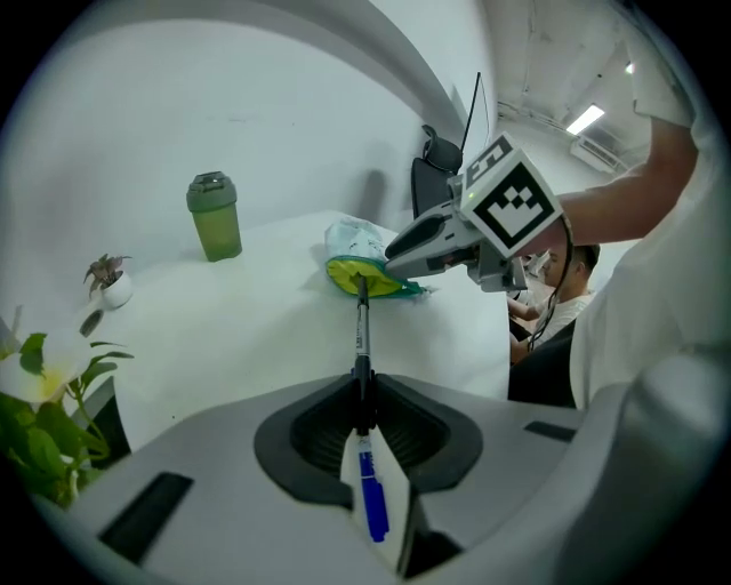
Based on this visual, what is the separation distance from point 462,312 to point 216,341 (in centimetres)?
33.8

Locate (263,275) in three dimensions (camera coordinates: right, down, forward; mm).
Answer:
(-162, -22, 255)

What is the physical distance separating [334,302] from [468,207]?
0.189m

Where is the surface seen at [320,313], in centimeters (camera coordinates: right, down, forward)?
(-5.5, 3.1, 21.4)

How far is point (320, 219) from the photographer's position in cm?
49.8

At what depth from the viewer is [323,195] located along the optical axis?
25.04 inches

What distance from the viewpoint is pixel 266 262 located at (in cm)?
28.5

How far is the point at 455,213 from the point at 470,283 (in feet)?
0.699

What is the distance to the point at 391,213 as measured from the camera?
3.704ft

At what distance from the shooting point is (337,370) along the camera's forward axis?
0.524 ft

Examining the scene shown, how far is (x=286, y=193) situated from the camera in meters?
0.506

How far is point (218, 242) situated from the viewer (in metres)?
0.249

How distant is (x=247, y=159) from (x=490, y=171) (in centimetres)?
55.7

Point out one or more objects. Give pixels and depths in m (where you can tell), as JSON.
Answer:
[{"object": "black pen", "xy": [362, 333]}, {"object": "ceiling strip light", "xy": [585, 118]}, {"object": "white table", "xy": [252, 333], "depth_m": 0.173}]

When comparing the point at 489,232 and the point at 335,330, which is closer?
the point at 489,232

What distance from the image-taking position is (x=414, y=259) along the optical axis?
0.184 m

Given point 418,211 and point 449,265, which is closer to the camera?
point 449,265

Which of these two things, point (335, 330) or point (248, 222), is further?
point (248, 222)
